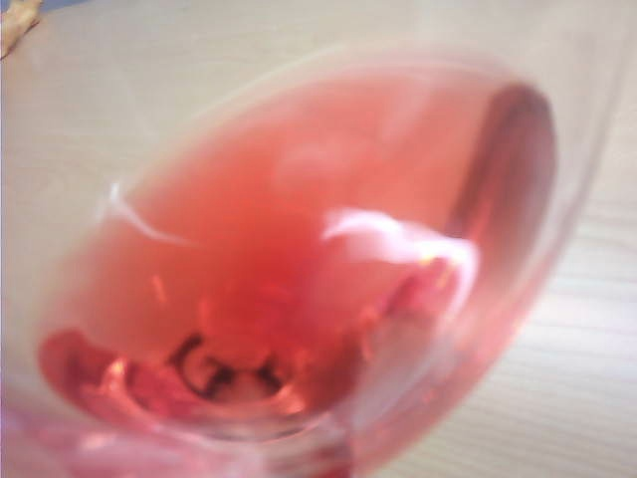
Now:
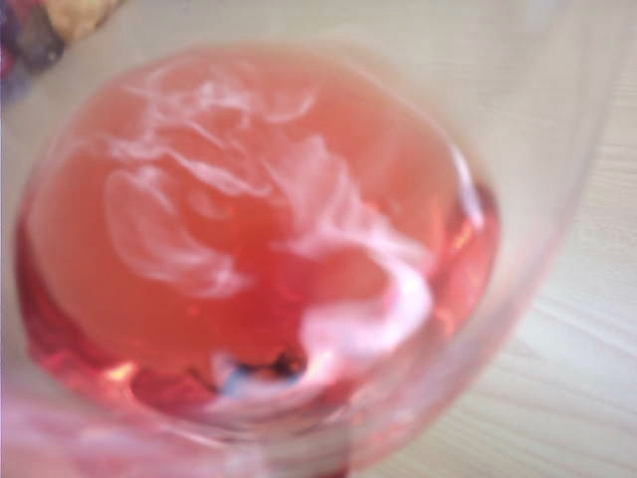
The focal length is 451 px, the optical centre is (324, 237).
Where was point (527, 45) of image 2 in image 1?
out of view
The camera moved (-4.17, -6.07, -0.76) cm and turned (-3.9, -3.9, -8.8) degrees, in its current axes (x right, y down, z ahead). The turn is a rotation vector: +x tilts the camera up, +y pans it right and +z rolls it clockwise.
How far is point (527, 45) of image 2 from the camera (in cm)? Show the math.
Same point in image 1: out of view, so can't triangulate
Depth by eye: about 40.1 cm
